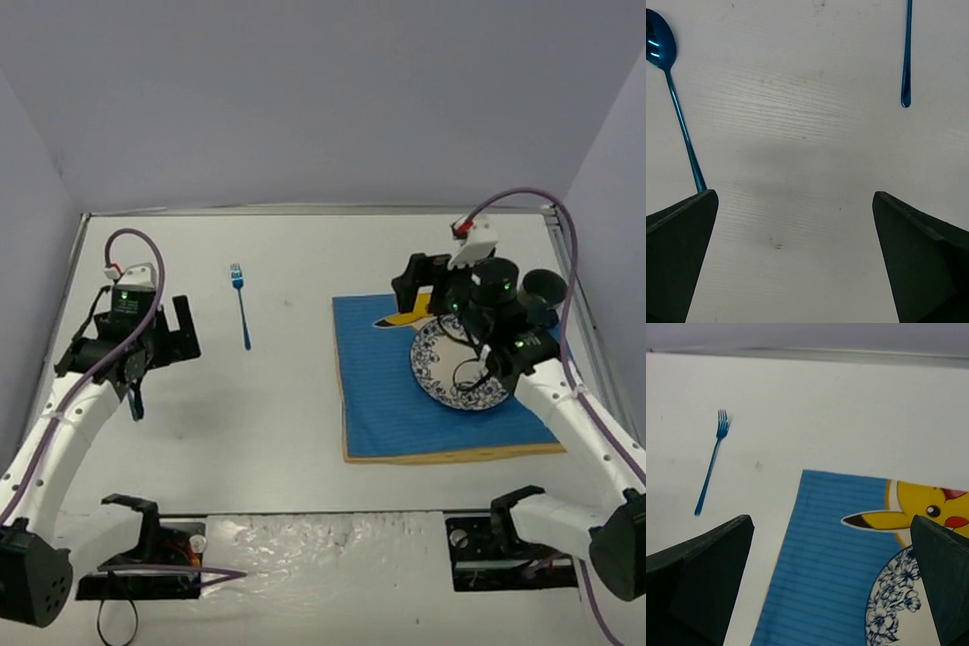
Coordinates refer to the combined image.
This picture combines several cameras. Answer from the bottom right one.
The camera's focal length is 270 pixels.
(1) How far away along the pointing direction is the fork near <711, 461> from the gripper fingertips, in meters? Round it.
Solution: 0.28 m
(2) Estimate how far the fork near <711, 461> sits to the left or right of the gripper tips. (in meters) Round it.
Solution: 0.23 m to the left
